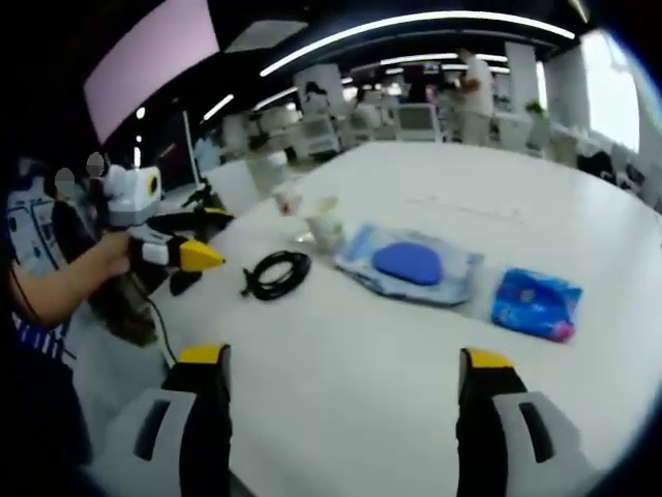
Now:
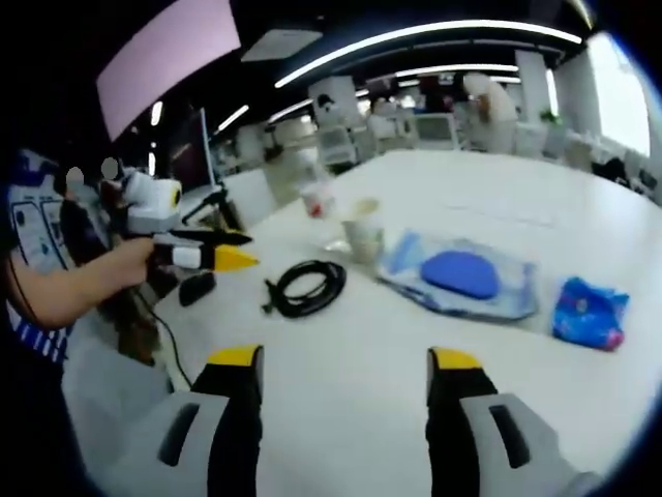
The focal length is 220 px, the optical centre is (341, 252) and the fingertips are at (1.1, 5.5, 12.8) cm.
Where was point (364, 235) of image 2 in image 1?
[325, 229]
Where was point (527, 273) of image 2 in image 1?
[471, 264]
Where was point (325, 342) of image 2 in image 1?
[290, 320]
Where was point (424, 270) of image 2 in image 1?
[375, 259]
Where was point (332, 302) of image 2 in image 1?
[298, 286]
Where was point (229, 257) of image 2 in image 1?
[194, 255]
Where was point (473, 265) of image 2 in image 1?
[420, 255]
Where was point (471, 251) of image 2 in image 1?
[421, 242]
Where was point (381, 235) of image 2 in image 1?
[339, 229]
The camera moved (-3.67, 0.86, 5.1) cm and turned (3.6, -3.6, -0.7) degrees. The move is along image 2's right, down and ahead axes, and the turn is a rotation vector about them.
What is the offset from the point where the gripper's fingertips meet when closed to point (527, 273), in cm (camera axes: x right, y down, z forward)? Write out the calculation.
In image 1: (471, 264)
Lens distortion: too large to triangulate
Estimated depth ≈ 20.4 cm
Right of the camera ≈ 23.6 cm
Down from the camera ≈ 2.7 cm
Offset = (right, down, depth) − fingertips = (23.6, 2.7, 20.4) − (1.1, 5.5, 12.8) = (22.5, -2.8, 7.6) cm
Between the fingers? no
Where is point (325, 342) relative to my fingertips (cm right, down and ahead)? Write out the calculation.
In image 1: (290, 320)
Lens distortion: too large to triangulate
Estimated depth ≈ 23.5 cm
Right of the camera ≈ -1.9 cm
Down from the camera ≈ 10.2 cm
Offset = (right, down, depth) − fingertips = (-1.9, 10.2, 23.5) − (1.1, 5.5, 12.8) = (-3.0, 4.7, 10.7) cm
Between the fingers? no
